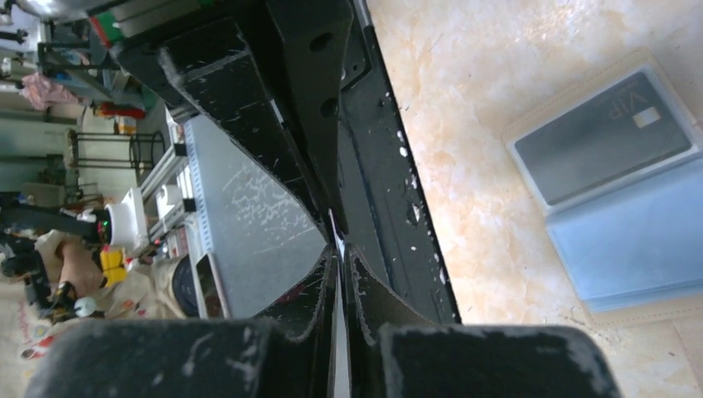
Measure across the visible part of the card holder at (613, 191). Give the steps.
Real span ≈ 15.3 cm
Opposite edges: (578, 84), (683, 304)
Apparent span = √((683 - 578)² + (304 - 84)²) = 244 px
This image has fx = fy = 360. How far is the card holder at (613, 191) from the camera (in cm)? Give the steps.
Distance from the camera = focal length · real span / apparent span = 360 · 15.3 / 244 = 22.6 cm
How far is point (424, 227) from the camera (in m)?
0.346
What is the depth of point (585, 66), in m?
0.245
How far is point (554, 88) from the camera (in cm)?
26.0
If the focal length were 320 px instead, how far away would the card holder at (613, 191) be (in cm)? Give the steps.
Distance from the camera = focal length · real span / apparent span = 320 · 15.3 / 244 = 20.1 cm
